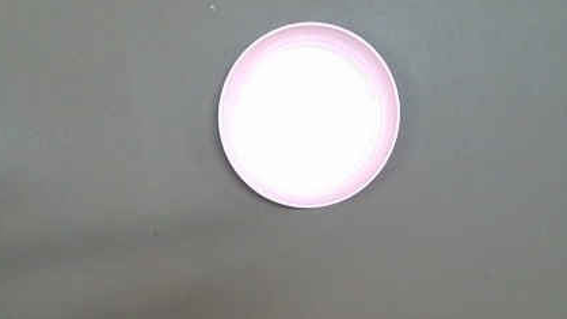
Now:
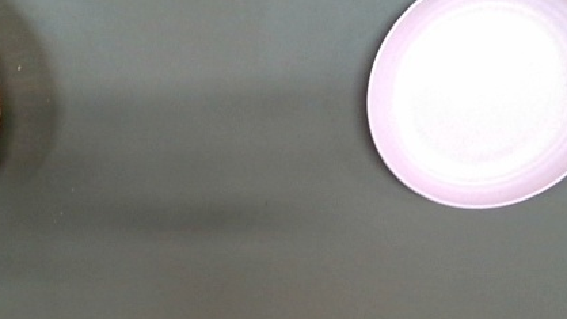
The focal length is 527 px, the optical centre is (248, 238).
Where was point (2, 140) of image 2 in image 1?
out of view
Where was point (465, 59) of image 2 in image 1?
[288, 93]
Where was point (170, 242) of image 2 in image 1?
[75, 284]
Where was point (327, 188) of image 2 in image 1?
[203, 212]
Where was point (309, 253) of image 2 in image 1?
[199, 271]
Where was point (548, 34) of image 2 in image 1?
[343, 68]
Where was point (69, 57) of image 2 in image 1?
out of view
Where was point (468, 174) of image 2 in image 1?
[311, 181]
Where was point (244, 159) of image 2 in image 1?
[130, 199]
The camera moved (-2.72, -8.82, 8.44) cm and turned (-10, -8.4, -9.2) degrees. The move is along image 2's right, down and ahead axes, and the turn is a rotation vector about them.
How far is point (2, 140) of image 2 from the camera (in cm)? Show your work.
Same point in image 1: out of view, so can't triangulate
Depth by eye: about 56.9 cm
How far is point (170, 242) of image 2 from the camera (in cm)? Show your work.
Same point in image 1: (75, 284)
Lens distortion: small
Without the rotation = (75, 284) rotated by (10, 8.4, 9.2) degrees = (159, 171)
Shift in y = 171 - 242 = -71 px
Pixels from centre = 171 - 238 = -67 px
Depth = (focal length * move down - pixels from centre * move ahead) / shift = (527 * (-8.82) - (-67) * 8.44) / (-71) = (-4648.14 - (-565.48)) / (-71) = -4082.66 / (-71) = 57.5 cm
